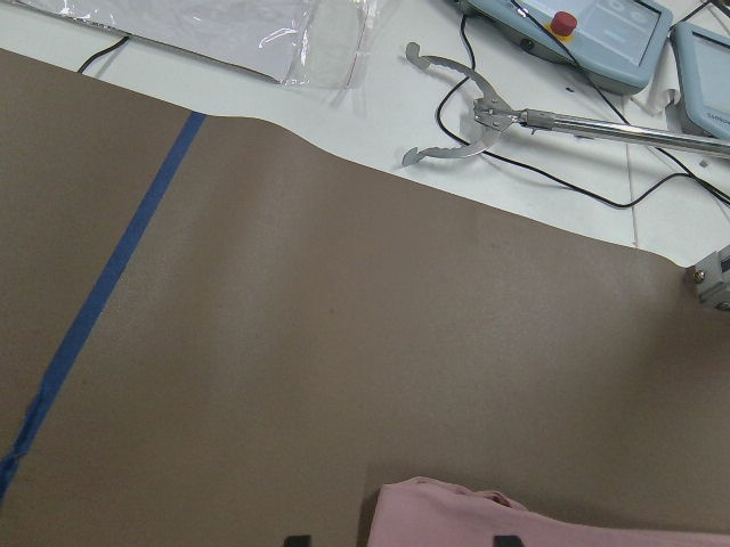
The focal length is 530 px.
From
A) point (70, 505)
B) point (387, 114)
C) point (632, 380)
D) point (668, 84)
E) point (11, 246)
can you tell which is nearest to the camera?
point (70, 505)

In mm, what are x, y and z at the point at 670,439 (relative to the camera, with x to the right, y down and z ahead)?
(182, 97, 316)

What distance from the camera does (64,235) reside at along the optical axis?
0.291 m

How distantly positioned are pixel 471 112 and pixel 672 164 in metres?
0.250

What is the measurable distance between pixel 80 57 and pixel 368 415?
1.450ft

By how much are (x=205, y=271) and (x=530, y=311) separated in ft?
0.660

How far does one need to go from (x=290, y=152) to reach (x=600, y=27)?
0.516 meters

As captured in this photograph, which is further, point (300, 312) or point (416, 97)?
point (416, 97)

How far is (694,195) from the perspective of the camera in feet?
1.966

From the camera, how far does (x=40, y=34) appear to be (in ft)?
1.626

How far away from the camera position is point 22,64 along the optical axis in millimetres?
342

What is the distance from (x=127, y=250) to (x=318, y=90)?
0.314 m

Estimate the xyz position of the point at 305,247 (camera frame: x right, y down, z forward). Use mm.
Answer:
(-37, -18, 323)

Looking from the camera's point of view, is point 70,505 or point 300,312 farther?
point 300,312

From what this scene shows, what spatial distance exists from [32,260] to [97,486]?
125mm

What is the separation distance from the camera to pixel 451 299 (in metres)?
0.329

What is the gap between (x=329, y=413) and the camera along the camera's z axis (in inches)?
10.89

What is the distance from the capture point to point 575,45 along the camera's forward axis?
62.9 cm

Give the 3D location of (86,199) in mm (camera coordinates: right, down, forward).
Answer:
(-161, -44, 305)

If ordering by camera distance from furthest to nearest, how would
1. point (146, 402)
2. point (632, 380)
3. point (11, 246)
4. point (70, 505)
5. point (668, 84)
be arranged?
point (668, 84) > point (632, 380) > point (11, 246) > point (146, 402) > point (70, 505)

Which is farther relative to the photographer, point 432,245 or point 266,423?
point 432,245

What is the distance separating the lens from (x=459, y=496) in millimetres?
269

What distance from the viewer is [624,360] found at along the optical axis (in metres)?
0.337
